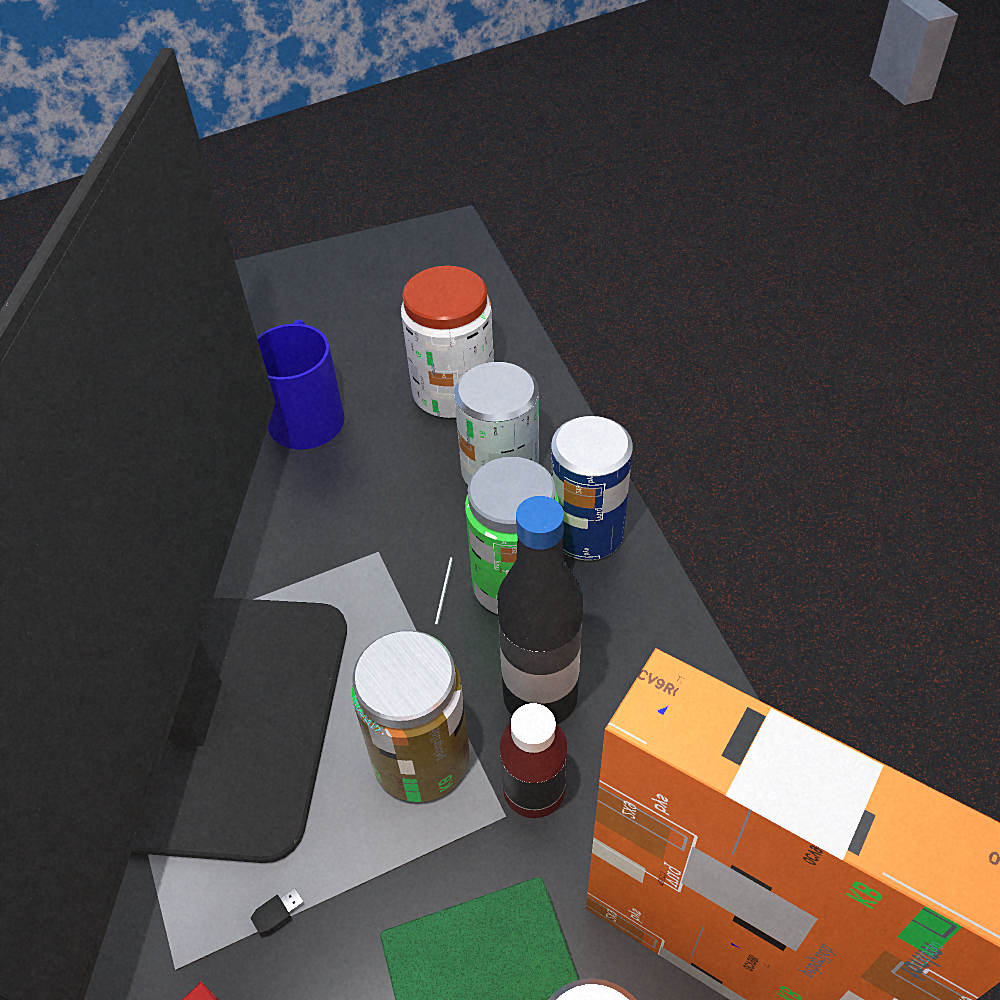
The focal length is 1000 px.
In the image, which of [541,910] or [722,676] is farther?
[722,676]

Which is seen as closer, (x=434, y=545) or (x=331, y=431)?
(x=434, y=545)

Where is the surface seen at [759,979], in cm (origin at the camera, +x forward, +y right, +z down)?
(60.2, 15.6, 28.8)

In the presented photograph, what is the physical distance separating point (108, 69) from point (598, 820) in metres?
2.928

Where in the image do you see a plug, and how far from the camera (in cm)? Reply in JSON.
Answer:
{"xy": [276, 912], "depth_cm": 69.3}

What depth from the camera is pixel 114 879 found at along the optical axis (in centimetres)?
60.7

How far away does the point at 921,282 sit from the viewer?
2574 millimetres

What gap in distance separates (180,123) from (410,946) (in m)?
0.558

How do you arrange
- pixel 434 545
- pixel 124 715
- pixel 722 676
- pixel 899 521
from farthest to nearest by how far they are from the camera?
1. pixel 899 521
2. pixel 434 545
3. pixel 722 676
4. pixel 124 715

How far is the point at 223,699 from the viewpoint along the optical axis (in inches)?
31.41

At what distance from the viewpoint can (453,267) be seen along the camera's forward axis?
95.0cm

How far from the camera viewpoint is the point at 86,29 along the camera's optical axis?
2.758m

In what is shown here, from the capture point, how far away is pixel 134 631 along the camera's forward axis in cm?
61.9

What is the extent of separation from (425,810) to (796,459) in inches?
65.13

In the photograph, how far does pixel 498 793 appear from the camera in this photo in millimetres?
754

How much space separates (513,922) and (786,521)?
1.567 metres

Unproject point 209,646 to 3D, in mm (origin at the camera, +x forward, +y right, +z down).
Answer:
(830, -240, 121)

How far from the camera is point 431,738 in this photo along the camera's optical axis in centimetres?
67.2
